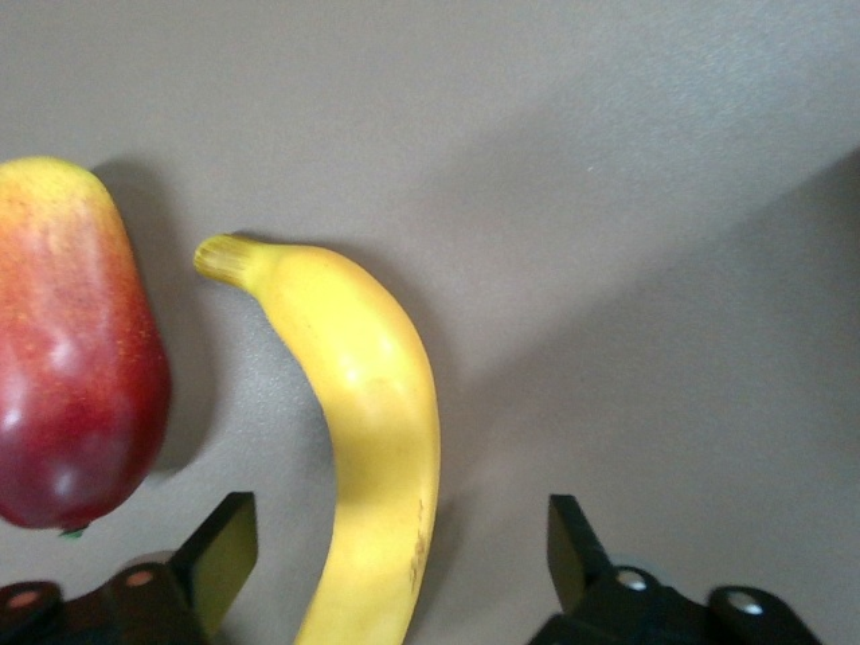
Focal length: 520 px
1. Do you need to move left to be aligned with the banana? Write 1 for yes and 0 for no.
1
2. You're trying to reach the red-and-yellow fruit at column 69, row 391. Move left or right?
left
